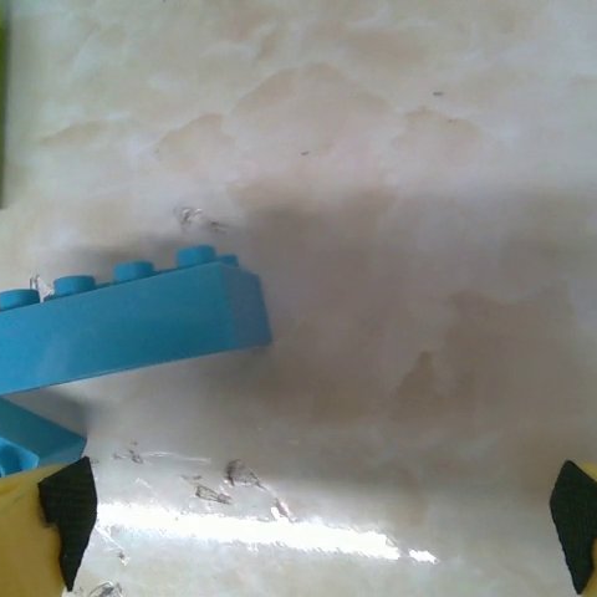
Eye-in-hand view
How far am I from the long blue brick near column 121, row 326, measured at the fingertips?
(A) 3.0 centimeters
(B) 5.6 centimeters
(B) 5.6 centimeters
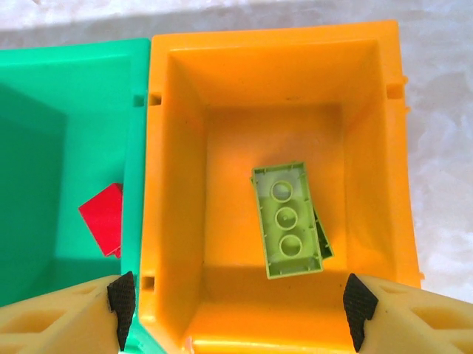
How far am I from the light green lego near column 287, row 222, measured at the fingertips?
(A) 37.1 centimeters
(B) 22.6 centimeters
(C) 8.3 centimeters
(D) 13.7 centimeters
(C) 8.3 centimeters
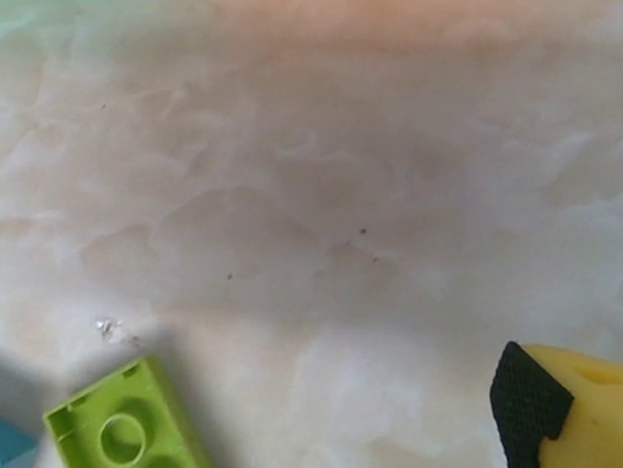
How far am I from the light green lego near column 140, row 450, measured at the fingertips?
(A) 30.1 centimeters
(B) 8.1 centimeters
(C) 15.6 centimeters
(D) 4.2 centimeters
(B) 8.1 centimeters
